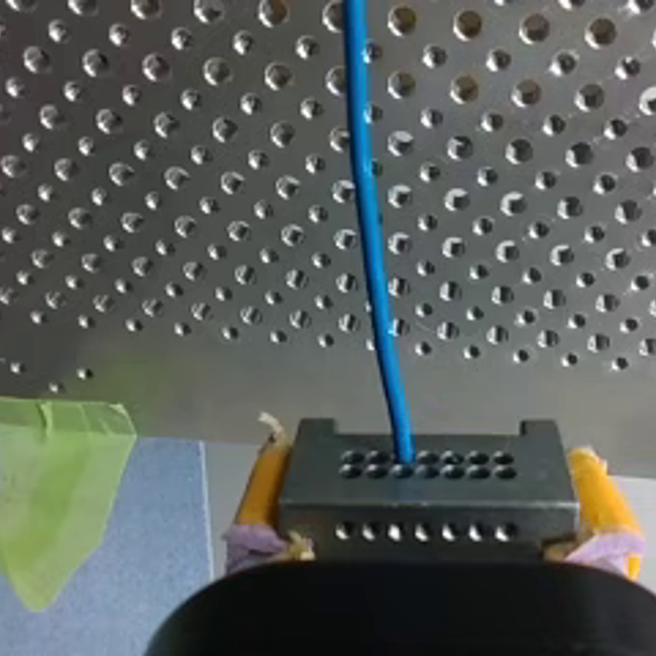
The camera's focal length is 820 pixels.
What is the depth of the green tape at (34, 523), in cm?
35.9
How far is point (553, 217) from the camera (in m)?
0.293
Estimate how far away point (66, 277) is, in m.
0.330
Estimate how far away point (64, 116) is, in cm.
28.6
